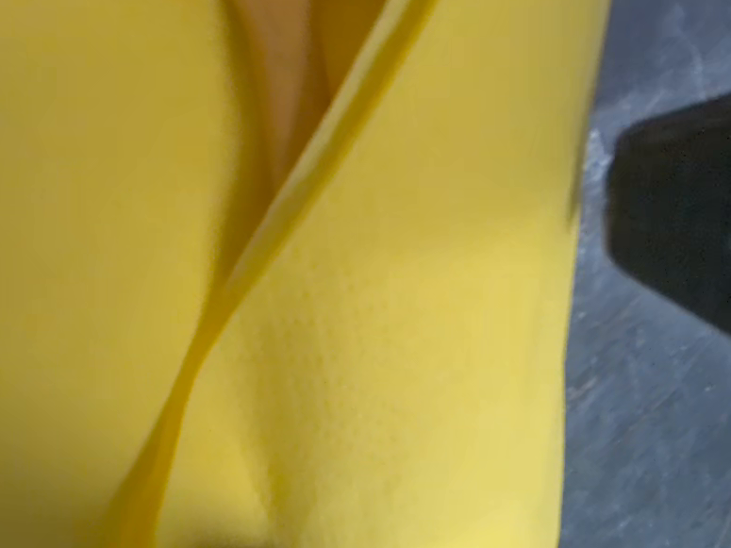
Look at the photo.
Input: Work out how far the surface at (133, 287) is from the camera's viewpoint. Give it in millimeters. Leave out the unit.
Output: 67
Input: Estimate the distance that separates the surface at (133, 287) and the surface at (202, 494). Give it in millimeters. Leave out the unit.
Output: 28
Input: Please estimate how far the surface at (355, 487) lies from the surface at (2, 511). Give it in millimeters. Leave out the unit.
Output: 46
Input: Estimate the camera's range to the surface at (202, 494). Give it in millimeters. Leave out the unit.
Output: 79
Input: How far does the surface at (2, 511) lie from the point of view of this shot in millimeters? Leave out the unit.
Output: 65
Input: Please tell me the depth of the surface at (598, 477) as seen from the camera. Give it in millimeters. Leave out the unit.
Output: 158
Input: Estimate the distance between the camera and the surface at (355, 487). Give it in millimeters. Leave out the unit.
Output: 90
Input: From the camera's point of view, is the surface at (347, 184) more than 200mm away? True or false?
Output: False.
